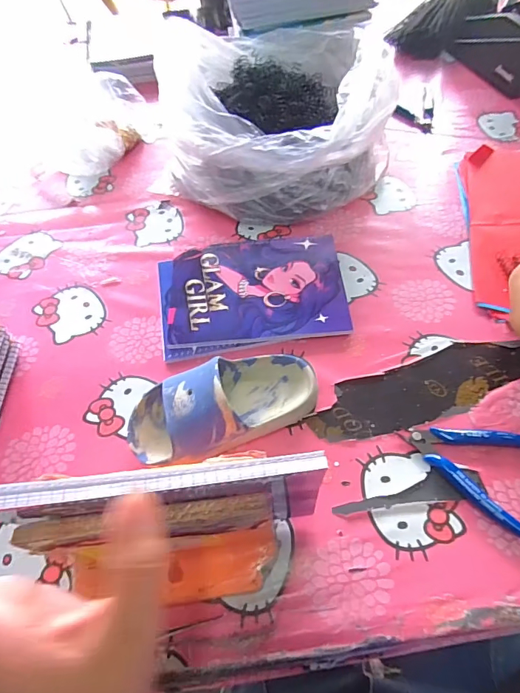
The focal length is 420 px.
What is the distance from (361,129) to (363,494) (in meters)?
0.399

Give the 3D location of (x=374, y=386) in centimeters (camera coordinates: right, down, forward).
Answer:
(11.4, 4.0, 42.0)

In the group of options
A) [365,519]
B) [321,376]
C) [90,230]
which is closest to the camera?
[365,519]

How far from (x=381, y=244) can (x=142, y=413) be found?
0.350 metres

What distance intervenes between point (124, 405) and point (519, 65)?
2.536 feet

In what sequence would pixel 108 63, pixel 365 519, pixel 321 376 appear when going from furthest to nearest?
pixel 108 63 → pixel 321 376 → pixel 365 519

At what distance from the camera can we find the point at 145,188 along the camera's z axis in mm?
620

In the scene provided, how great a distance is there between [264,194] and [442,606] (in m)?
0.447

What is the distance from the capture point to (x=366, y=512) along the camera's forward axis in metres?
0.353

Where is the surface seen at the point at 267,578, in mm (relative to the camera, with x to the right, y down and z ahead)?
(6, 181, 330)

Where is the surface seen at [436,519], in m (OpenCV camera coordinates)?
(0.145, 0.143, 0.348)

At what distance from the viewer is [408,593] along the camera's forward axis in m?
0.319

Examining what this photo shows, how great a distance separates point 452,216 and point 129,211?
433 mm

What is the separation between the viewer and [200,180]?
0.534 m

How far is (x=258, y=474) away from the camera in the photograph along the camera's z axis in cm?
22.3

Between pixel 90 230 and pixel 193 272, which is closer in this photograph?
pixel 193 272

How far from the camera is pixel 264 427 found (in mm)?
377

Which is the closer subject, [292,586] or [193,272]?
[292,586]

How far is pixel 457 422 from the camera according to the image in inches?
15.33

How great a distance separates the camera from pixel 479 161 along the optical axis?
22.94 inches

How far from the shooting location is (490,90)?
71.6 cm

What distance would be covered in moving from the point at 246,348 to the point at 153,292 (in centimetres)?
14.0

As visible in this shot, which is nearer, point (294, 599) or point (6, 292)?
point (294, 599)
